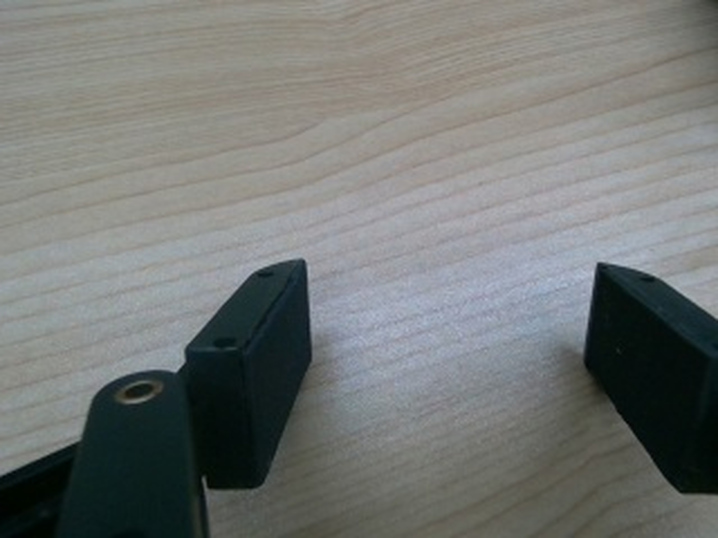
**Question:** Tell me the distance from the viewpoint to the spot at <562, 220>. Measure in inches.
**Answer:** Approximately 5 in.

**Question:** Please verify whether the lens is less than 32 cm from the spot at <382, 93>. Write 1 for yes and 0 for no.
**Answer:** 1

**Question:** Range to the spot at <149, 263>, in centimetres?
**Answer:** Approximately 13 cm.

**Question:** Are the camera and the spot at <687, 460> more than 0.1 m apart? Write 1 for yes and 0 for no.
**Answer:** 0

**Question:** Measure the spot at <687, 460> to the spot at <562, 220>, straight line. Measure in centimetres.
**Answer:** Approximately 7 cm.

